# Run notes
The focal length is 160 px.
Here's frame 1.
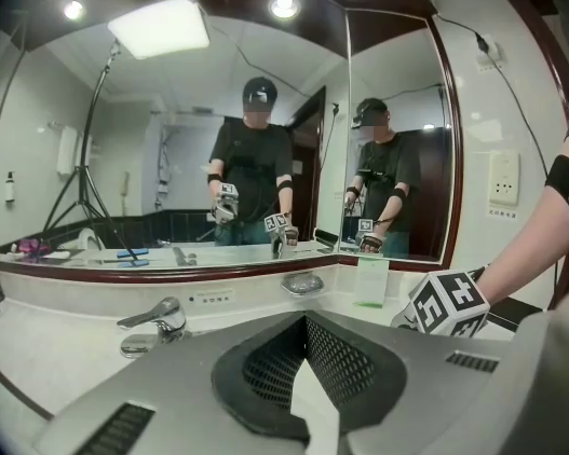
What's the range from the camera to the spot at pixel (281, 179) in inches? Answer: around 36.8 in
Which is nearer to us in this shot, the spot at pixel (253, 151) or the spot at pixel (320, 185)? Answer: the spot at pixel (253, 151)
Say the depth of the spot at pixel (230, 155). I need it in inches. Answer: around 34.1 in
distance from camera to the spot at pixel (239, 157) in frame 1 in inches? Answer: around 34.7 in
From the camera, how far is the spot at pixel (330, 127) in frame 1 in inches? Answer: around 36.0 in
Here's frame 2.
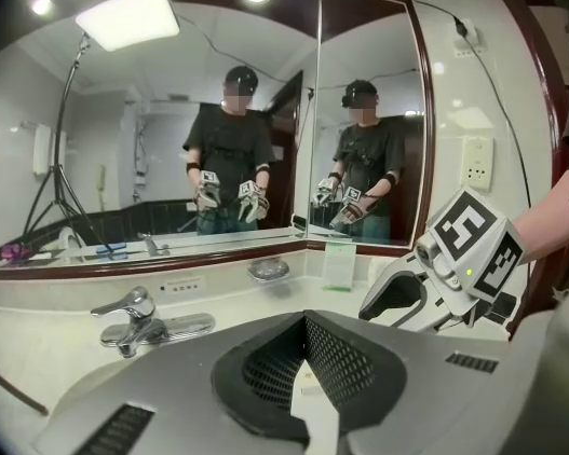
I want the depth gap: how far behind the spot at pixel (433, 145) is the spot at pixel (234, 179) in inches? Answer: around 22.8 in
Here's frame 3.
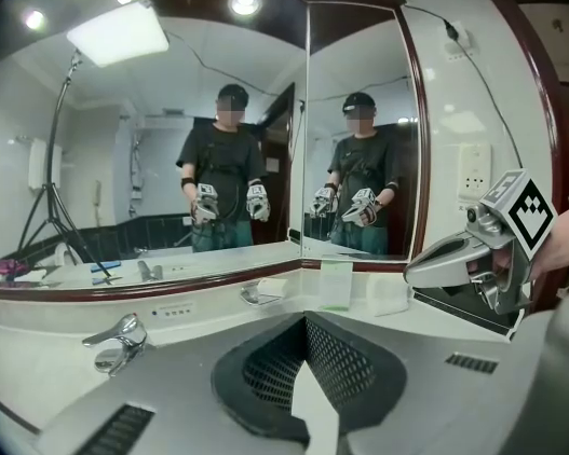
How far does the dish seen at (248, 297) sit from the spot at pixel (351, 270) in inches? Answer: around 11.4 in
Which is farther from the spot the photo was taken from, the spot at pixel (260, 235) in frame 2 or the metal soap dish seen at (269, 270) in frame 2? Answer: the spot at pixel (260, 235) in frame 2
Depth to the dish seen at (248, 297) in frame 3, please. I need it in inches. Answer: around 14.9 in
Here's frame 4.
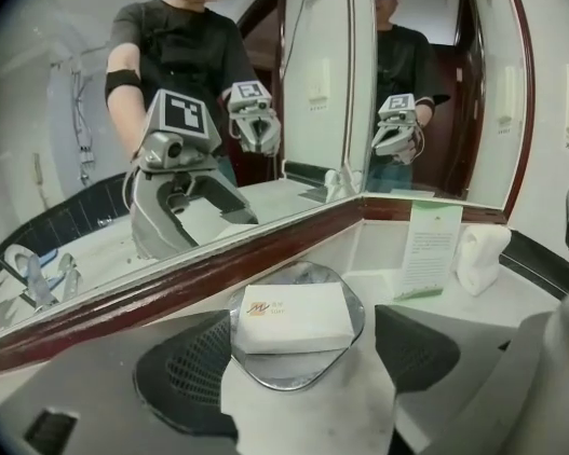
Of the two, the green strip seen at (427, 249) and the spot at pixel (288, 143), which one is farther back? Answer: the spot at pixel (288, 143)
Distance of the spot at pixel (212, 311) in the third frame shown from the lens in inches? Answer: around 15.2 in
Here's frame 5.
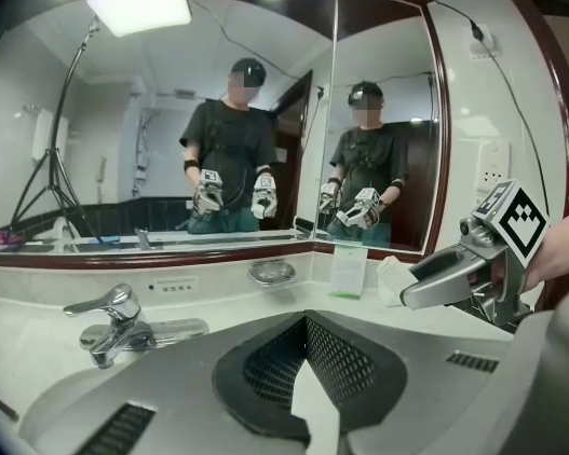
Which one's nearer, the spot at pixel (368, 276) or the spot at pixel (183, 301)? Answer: the spot at pixel (183, 301)
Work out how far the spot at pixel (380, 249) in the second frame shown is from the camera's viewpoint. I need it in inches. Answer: around 17.8 in
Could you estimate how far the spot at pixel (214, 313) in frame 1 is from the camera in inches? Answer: around 14.8 in
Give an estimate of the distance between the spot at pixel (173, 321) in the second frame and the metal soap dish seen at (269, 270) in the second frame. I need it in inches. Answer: around 10.6 in
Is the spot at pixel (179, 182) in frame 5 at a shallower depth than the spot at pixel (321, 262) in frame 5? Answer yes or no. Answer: no
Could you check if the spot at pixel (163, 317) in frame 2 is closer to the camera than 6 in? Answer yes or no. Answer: no
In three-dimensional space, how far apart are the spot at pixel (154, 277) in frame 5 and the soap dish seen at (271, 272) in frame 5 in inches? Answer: around 10.4 in
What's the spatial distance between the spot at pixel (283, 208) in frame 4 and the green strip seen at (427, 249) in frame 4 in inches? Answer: around 15.0 in
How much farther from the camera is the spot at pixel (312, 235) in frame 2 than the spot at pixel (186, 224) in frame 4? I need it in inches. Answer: 3.1 in
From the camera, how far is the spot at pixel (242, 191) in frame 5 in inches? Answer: around 36.3 in
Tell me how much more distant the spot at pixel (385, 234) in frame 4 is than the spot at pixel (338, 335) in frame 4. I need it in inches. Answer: around 4.9 in
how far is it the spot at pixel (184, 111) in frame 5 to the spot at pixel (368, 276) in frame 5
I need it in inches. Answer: around 107.2 in
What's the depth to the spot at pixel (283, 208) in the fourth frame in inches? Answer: around 19.1 in
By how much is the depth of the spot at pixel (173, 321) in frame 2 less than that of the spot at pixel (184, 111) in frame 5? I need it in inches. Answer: 57.6 in
